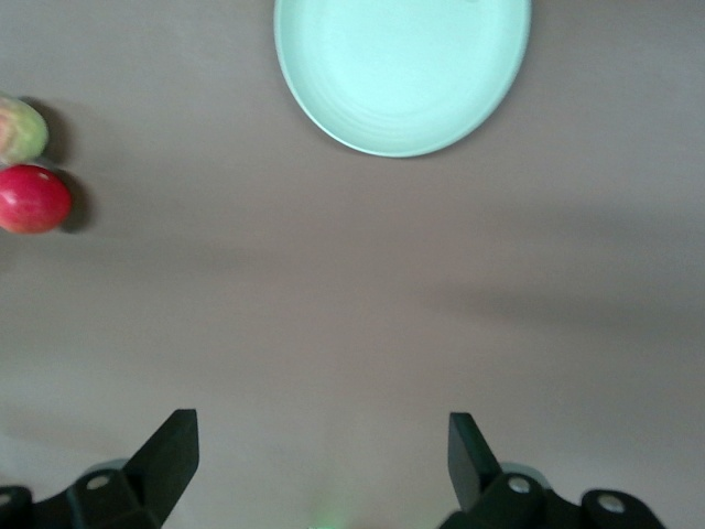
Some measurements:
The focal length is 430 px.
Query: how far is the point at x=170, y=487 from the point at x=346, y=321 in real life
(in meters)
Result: 0.388 m.
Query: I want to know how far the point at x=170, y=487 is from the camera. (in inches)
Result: 5.0 in.
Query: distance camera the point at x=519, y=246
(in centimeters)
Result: 45.2 cm.
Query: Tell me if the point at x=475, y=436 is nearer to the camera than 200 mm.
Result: Yes.
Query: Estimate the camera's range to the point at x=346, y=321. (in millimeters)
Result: 512 mm.
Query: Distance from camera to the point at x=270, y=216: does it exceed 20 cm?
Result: Yes.
